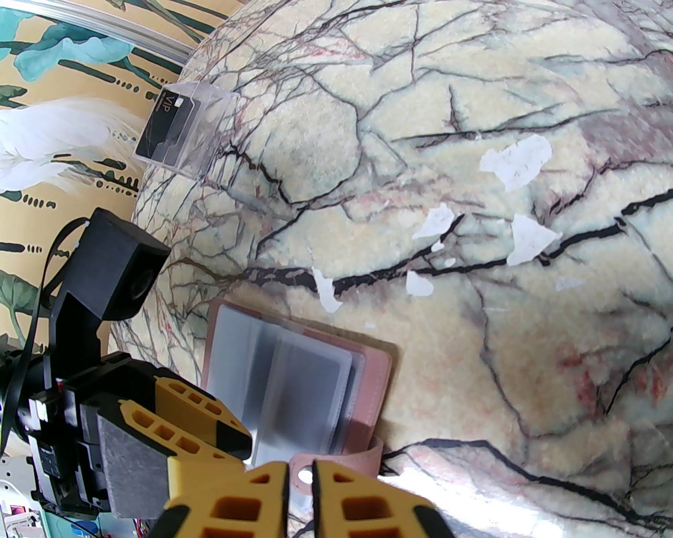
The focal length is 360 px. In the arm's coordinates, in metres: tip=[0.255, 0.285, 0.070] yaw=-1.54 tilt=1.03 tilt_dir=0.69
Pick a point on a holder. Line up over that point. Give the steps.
Holder: at (375, 383)
Spot straight below the gripper: (426, 413)
Gap right in the image ~ -0.023 m
Gap up in the image ~ 0.015 m
Image right, in the arm's axes = (cos(yaw), sin(yaw)) = (cos(-1.54), sin(-1.54)) = (0.031, -1.000)
Image up, in the arm's axes = (-sin(yaw), cos(yaw)) = (1.000, 0.031)
Move = gap right * image right + gap up * image up = -0.023 * (0.031, -1.000) + 0.015 * (1.000, 0.031) = (0.014, 0.023) m
Target = tip + move = (0.255, 0.285) + (0.014, 0.023) = (0.269, 0.308) m
Length of the move = sqrt(0.014**2 + 0.023**2) = 0.027 m
Lined up already (within 0.02 m)? 0.027 >= 0.02, so no
